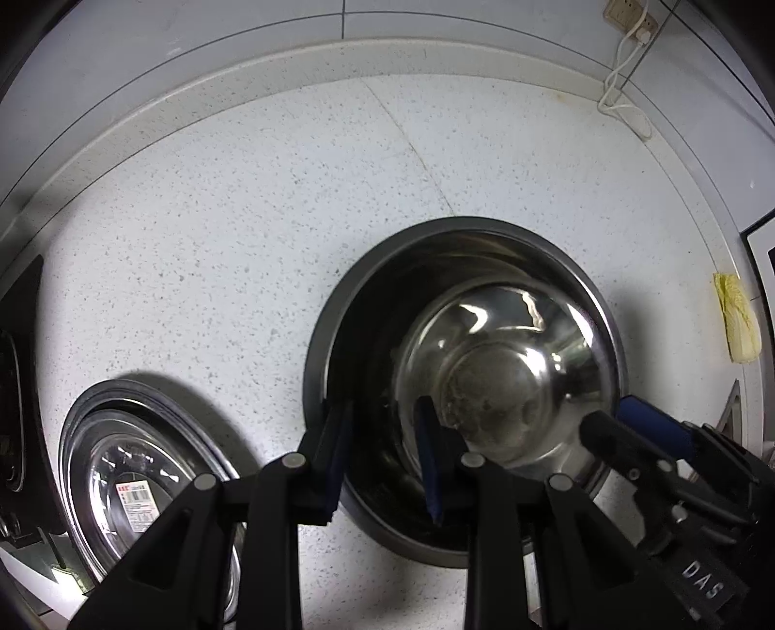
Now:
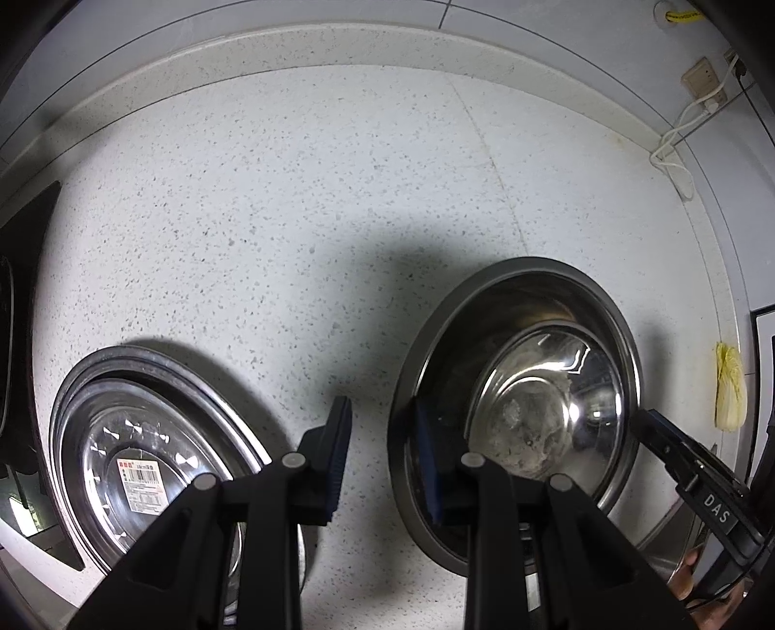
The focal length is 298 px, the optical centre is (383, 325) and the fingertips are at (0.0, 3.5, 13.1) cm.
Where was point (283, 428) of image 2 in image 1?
[241, 433]
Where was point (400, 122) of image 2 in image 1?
[317, 135]
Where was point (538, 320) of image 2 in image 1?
[467, 281]
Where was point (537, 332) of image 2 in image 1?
[468, 293]
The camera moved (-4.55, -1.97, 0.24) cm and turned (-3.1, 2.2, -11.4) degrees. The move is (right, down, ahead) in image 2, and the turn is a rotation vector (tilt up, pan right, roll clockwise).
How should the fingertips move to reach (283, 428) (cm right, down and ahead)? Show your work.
In image 1: (241, 433)
Lens distortion: too large to triangulate
Estimated depth ≈ 15.5 cm
Right of the camera ≈ -5.7 cm
Down from the camera ≈ 5.8 cm
From the fingertips = (right, down, depth) - fingertips = (-5.7, 5.8, 15.5) - (0.0, 3.5, 13.1) = (-5.7, 2.3, 2.4) cm
Would closing now pinch that exact spot? no
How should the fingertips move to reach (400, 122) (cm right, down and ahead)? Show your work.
In image 1: (317, 135)
Lens distortion: too large to triangulate
Estimated depth ≈ 20.5 cm
Right of the camera ≈ 1.4 cm
Down from the camera ≈ -16.8 cm
From the fingertips = (right, down, depth) - fingertips = (1.4, -16.8, 20.5) - (0.0, 3.5, 13.1) = (1.4, -20.3, 7.4) cm
Would closing now pinch that exact spot? no
